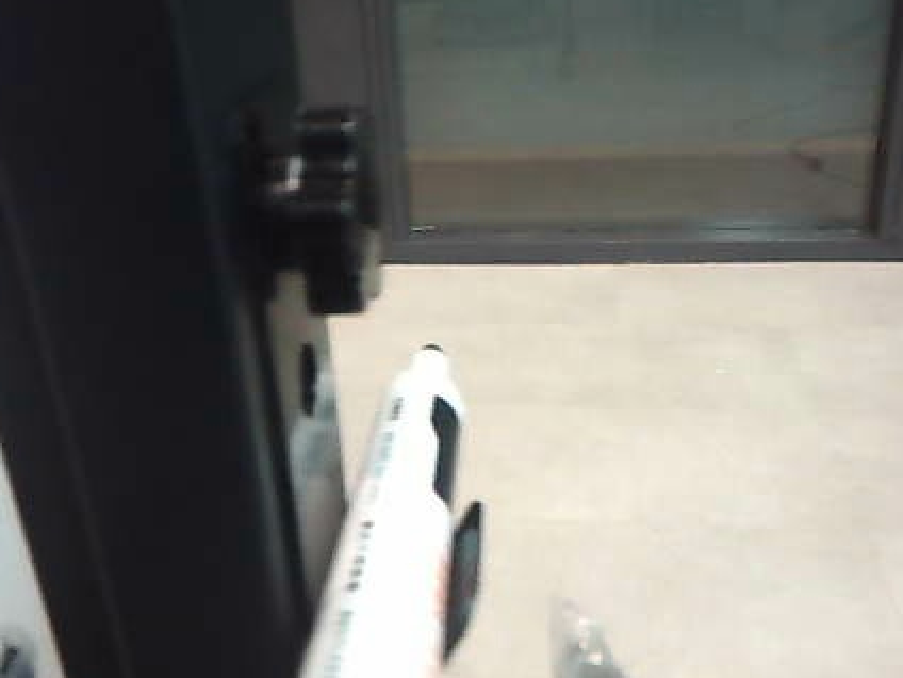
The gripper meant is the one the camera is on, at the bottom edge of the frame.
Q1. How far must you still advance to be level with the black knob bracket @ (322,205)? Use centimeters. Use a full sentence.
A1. Along the tool axis, the black knob bracket @ (322,205) sits beyond the tool tip by 2.3 cm.

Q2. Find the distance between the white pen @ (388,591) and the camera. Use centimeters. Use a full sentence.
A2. Seen from the camera, the white pen @ (388,591) lies at a depth of 10.9 cm.

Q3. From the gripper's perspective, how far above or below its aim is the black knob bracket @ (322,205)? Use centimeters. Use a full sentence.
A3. In the gripper's frame, the black knob bracket @ (322,205)'s up/down displacement from the approach line is 3.9 cm up.

